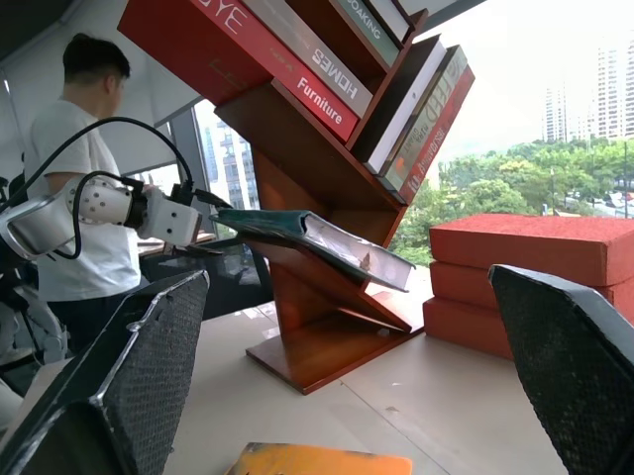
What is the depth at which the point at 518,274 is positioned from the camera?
0.277ft

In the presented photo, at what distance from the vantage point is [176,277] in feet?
0.301

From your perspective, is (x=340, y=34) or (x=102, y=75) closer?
(x=340, y=34)

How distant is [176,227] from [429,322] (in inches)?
13.35

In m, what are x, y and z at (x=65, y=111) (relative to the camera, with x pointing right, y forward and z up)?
(-0.666, 1.051, 0.342)

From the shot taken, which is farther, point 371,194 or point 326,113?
point 371,194

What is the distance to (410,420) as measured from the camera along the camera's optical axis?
36.4 centimetres

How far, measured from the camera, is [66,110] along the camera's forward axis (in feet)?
3.454

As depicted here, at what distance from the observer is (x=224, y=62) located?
396 millimetres

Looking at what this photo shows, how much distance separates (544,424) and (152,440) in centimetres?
7.4

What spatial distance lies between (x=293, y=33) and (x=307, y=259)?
23.8cm

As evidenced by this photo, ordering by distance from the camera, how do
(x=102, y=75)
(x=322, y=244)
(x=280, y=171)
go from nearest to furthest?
(x=322, y=244) → (x=280, y=171) → (x=102, y=75)

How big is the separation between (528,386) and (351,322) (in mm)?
521

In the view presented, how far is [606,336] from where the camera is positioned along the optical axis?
0.201 ft

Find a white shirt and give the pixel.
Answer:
(74, 168)

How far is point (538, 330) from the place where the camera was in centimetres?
7.8

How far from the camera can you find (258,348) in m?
0.563

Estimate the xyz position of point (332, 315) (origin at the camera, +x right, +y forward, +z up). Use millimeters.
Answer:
(33, 632, -125)
